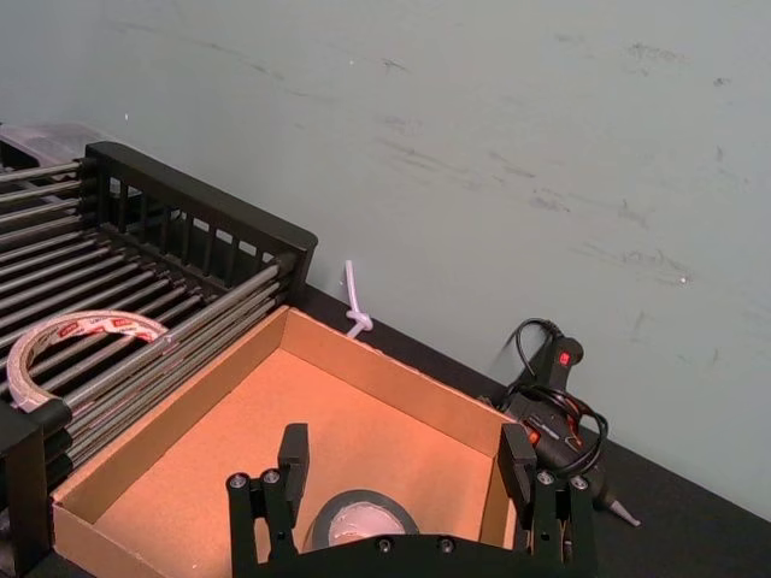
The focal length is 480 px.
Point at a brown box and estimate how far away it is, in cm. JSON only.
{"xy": [140, 512], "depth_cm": 24.3}
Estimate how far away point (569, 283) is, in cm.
39.5
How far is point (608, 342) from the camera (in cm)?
40.1
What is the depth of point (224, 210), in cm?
36.7
